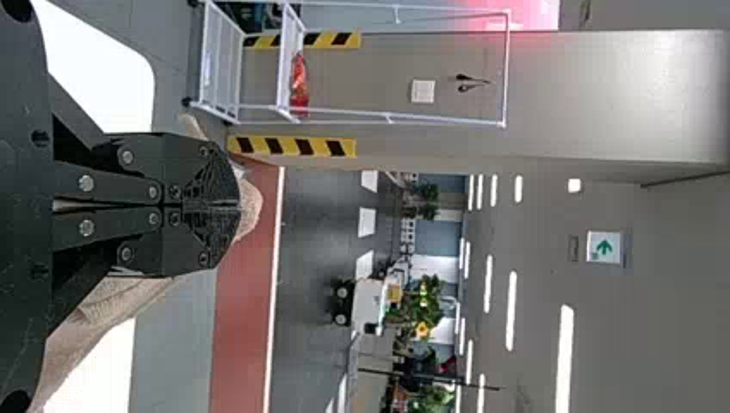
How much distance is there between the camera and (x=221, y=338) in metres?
2.333

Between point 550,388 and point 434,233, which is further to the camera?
point 434,233

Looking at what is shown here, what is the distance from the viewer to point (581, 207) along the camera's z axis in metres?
3.603

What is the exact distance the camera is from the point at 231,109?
213.7 centimetres

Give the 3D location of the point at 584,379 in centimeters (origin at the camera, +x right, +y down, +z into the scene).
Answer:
(194.7, 155.2, 328.0)

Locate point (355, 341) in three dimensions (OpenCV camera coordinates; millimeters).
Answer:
(-179, 2526, 6879)

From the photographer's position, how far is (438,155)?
6.755 feet

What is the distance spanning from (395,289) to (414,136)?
705.7cm

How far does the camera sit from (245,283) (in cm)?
261.9

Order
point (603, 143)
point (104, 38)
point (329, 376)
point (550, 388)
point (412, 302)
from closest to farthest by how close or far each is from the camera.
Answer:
point (104, 38), point (603, 143), point (550, 388), point (329, 376), point (412, 302)

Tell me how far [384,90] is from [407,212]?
13.348 meters

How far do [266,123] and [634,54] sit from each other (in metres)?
1.999

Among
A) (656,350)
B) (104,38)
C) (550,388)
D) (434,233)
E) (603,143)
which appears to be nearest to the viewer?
(104,38)

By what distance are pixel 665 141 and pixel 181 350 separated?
268.6 cm

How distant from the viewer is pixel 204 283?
2.115 metres

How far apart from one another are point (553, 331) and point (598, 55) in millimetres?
3235

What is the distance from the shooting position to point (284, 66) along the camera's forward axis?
187.4cm

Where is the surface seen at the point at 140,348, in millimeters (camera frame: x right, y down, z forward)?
(-1008, 644, 1656)

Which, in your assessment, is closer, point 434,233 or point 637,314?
point 637,314

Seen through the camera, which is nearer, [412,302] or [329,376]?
[329,376]

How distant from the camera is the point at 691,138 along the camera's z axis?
5.949 feet

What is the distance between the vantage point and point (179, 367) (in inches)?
76.23

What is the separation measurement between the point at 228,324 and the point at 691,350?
8.891ft
